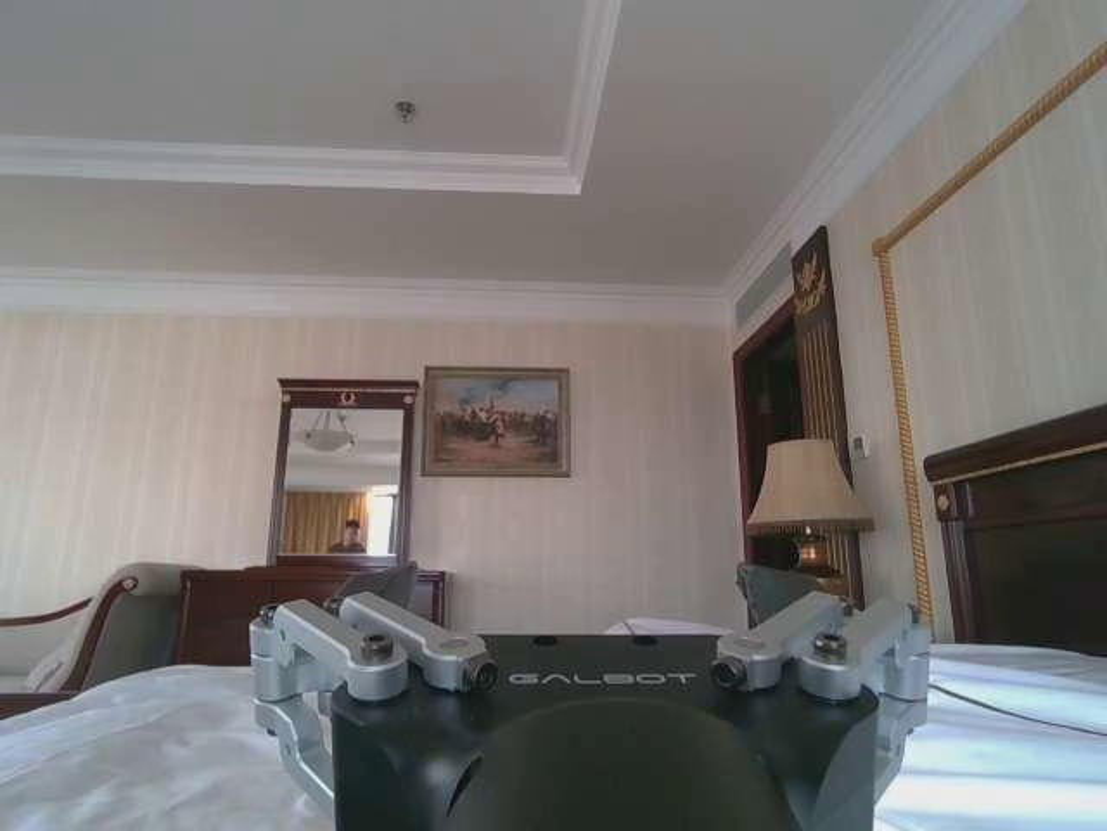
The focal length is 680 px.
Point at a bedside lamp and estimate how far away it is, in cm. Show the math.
Location: (808, 501)
Edges: (761, 489), (862, 529)
Span in the image = sqrt((862 - 761)**2 + (529 - 489)**2) = 109 px
Actual span ~ 35.7 cm
Distance = focal length * actual span / span in the image = 680 * 35.7 / 109 = 222.7 cm
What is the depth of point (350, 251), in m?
3.456
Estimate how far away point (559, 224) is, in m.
3.219
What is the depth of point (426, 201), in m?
3.028
